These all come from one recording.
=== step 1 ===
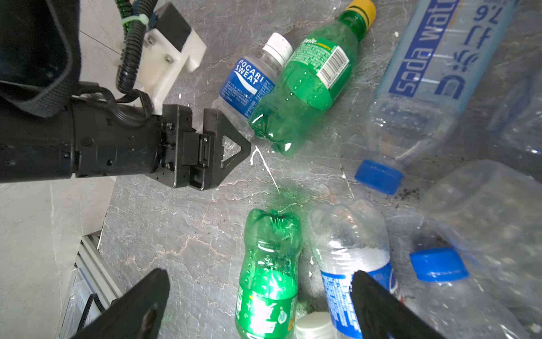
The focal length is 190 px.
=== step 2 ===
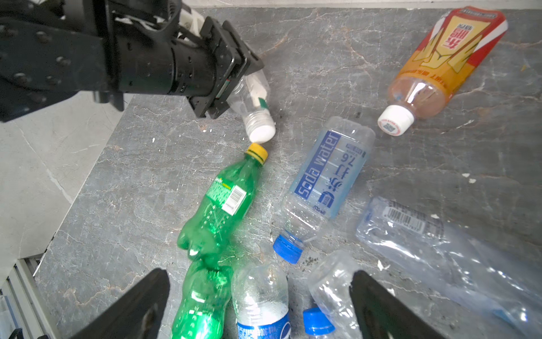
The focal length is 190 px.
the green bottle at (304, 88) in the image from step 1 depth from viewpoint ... 170 mm
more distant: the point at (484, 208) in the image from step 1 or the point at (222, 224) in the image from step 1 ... the point at (222, 224) in the image from step 1
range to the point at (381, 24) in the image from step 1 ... 200 mm
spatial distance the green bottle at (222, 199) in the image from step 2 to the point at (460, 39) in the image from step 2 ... 293 mm
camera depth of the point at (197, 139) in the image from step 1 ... 167 mm
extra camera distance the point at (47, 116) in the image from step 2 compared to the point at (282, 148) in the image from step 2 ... 131 mm
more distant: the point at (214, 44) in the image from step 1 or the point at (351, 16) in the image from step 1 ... the point at (214, 44) in the image from step 1
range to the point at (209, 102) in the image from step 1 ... 316 mm
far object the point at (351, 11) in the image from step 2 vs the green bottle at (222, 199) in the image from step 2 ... the point at (351, 11) in the image from step 2
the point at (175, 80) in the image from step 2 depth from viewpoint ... 188 mm
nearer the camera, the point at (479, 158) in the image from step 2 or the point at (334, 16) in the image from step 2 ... the point at (479, 158) in the image from step 2
